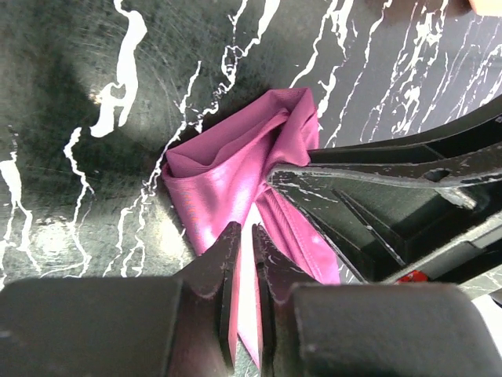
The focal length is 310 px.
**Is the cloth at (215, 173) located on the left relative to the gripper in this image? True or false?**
True.

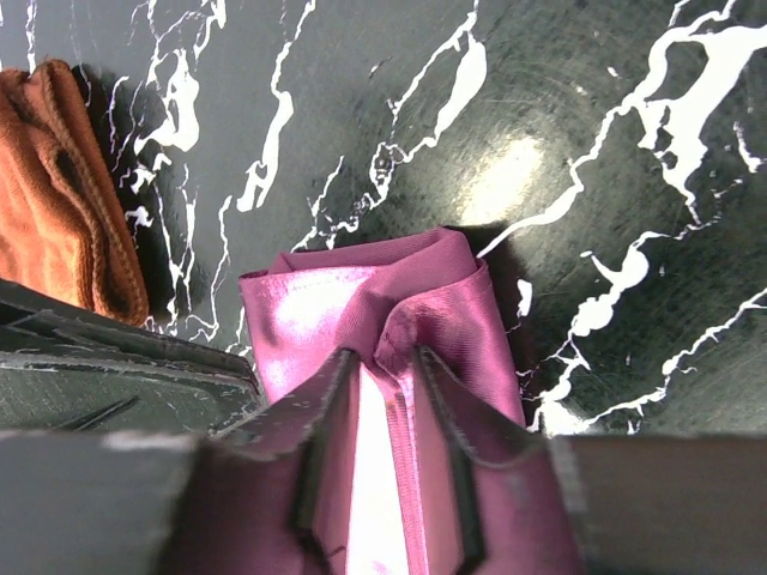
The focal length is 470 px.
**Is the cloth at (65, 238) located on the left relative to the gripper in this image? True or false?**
True.

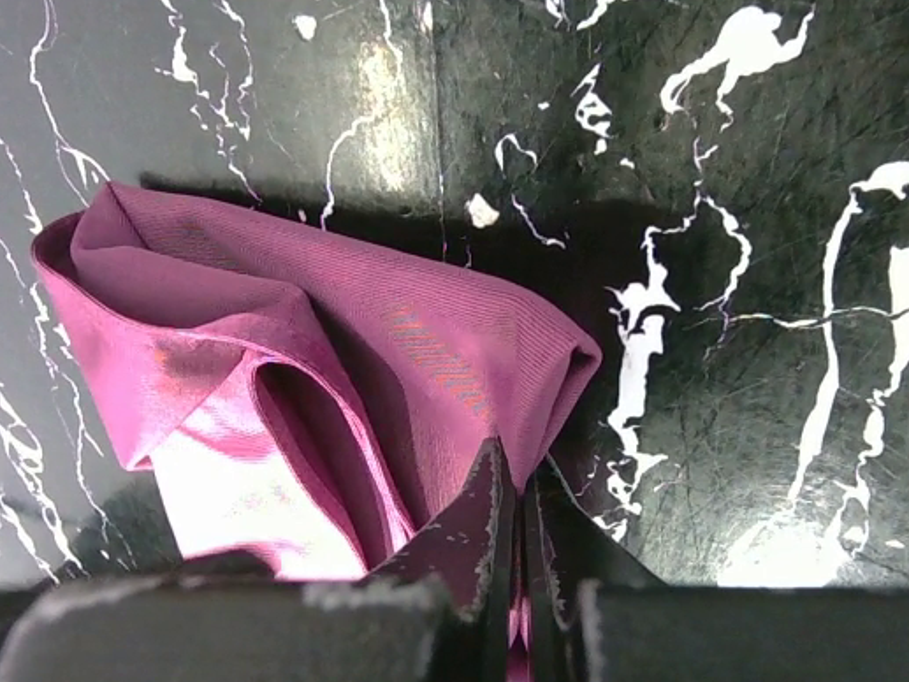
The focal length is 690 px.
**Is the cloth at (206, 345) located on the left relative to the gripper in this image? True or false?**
True.

